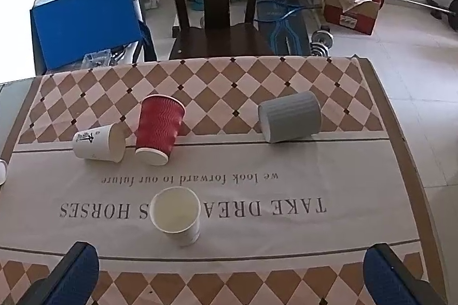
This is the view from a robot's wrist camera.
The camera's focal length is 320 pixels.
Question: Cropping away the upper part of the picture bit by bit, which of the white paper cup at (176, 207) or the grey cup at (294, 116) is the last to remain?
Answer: the white paper cup

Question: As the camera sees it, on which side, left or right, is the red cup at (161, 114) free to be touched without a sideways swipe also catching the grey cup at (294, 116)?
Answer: left

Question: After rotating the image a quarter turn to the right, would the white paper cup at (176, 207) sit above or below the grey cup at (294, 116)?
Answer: above

